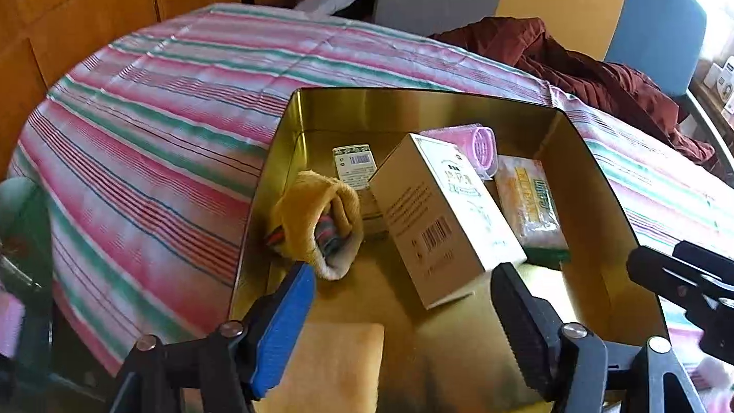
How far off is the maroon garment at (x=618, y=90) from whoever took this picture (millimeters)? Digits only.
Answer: 485
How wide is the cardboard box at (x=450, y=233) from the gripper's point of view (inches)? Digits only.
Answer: 2.7
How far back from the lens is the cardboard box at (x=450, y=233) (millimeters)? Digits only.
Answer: 164
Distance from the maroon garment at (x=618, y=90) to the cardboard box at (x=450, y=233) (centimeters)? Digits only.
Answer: 54.8
